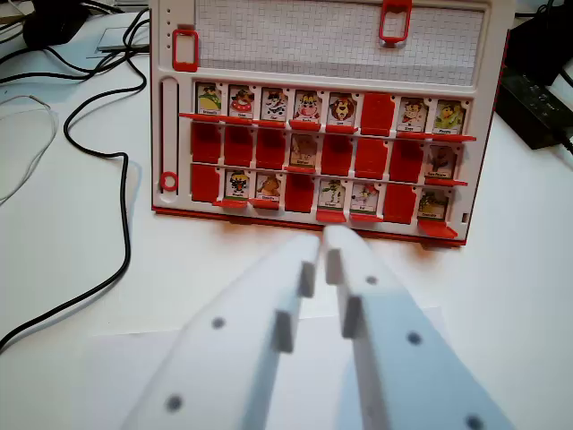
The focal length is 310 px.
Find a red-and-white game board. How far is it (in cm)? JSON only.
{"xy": [322, 54], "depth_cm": 27.2}
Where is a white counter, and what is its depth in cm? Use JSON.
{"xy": [72, 269], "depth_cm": 28.9}
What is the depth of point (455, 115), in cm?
27.4
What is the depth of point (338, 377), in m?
0.236
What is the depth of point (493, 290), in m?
0.274
